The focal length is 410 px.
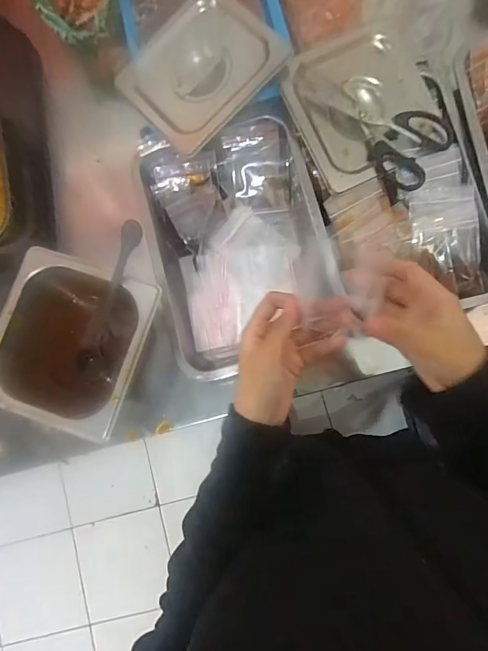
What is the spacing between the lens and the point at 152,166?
1.728 feet

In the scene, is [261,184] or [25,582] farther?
[25,582]

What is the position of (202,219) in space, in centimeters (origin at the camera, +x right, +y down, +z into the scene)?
(-5.4, -13.6, 53.4)

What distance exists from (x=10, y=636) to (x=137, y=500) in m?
0.60

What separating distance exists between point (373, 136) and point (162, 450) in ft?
3.65

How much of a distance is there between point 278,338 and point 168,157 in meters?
0.32

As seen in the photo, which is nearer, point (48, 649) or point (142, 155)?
point (142, 155)

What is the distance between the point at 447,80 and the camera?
1.701 ft

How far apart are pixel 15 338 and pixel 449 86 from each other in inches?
23.29

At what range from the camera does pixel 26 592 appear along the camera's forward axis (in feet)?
4.23

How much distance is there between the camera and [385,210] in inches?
19.35

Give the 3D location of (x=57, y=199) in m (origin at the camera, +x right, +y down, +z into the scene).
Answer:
(-0.260, -0.175, 0.573)

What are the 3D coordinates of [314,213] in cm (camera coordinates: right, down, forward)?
(8.3, -13.2, 49.8)

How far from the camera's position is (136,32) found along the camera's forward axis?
1.784 feet

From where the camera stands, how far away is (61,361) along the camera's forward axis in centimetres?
50.3

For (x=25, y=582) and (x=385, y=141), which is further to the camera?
(x=25, y=582)

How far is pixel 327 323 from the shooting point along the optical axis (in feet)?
1.09

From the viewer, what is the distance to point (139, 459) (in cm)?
130.5

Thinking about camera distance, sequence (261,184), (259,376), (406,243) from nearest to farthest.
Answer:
(259,376)
(406,243)
(261,184)

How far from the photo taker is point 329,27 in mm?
582

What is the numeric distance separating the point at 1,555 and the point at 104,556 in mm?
356

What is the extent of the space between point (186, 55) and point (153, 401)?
1.415 ft

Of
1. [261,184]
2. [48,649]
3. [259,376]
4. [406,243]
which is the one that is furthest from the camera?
[48,649]
